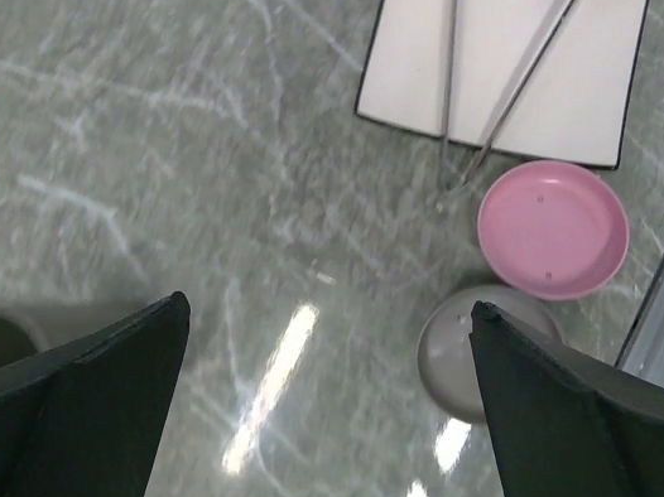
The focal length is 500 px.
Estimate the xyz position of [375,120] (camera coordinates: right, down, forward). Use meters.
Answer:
(0.036, -0.104, 0.402)

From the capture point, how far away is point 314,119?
43.3cm

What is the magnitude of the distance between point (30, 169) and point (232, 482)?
1.088ft

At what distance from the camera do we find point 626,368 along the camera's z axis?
0.384 metres

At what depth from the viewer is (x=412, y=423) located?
39.7 cm

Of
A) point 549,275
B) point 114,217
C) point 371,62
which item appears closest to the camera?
point 549,275

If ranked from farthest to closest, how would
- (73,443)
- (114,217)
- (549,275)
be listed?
(114,217)
(549,275)
(73,443)

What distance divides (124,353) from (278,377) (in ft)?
1.031

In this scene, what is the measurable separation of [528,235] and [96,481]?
0.364m

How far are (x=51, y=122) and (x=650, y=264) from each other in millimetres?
537

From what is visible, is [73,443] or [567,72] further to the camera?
[567,72]

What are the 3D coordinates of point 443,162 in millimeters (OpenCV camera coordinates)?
(94, -73, 414)

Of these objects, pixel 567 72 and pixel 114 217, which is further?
pixel 114 217

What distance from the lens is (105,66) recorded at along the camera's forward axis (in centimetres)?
46.0

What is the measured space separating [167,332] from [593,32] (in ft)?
1.385

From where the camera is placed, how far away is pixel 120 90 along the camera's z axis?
1.495 ft

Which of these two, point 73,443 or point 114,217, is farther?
point 114,217

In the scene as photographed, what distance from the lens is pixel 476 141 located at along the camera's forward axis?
0.398 metres

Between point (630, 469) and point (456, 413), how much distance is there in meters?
0.346

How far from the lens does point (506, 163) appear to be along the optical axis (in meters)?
0.409

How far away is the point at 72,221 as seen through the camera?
44.7 cm

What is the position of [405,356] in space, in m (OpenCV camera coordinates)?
(0.061, 0.089, 0.403)

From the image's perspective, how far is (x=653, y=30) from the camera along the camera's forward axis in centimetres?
41.0
